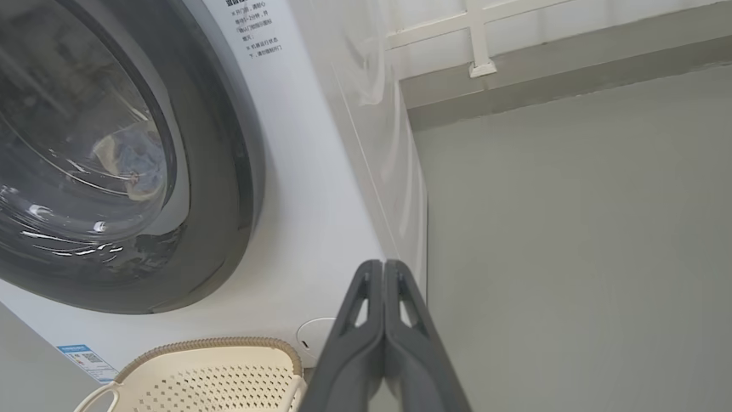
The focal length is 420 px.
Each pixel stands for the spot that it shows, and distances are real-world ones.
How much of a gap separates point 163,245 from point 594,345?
556 mm

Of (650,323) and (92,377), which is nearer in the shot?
(650,323)

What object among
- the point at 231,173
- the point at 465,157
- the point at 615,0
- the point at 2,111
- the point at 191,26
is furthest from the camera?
the point at 615,0

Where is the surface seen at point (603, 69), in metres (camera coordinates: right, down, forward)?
(0.601, -0.350, 1.079)

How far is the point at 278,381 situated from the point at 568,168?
0.714 m

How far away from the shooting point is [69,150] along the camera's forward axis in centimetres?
54.0

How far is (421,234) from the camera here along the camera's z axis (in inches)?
29.92

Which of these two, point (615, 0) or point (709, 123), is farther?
point (615, 0)

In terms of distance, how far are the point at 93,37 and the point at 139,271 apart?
9.91 inches

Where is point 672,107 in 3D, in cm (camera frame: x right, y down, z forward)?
(69.7, -22.6, 95.2)

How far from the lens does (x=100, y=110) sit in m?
0.501

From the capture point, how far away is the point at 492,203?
86.6cm

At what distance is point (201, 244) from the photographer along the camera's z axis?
43.3 cm

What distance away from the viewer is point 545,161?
929 millimetres

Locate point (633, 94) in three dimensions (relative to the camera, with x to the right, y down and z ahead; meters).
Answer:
(0.664, -0.278, 1.048)

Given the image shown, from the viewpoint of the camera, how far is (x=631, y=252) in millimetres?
653

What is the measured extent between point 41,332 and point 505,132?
1057 millimetres

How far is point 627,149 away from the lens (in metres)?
0.877

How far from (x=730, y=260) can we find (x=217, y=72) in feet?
2.349

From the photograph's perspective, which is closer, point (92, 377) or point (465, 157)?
point (92, 377)

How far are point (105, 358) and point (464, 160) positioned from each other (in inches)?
33.33

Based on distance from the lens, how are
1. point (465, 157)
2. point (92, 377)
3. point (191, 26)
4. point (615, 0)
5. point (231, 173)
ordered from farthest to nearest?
point (615, 0) → point (465, 157) → point (92, 377) → point (231, 173) → point (191, 26)

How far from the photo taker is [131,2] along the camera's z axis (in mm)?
312
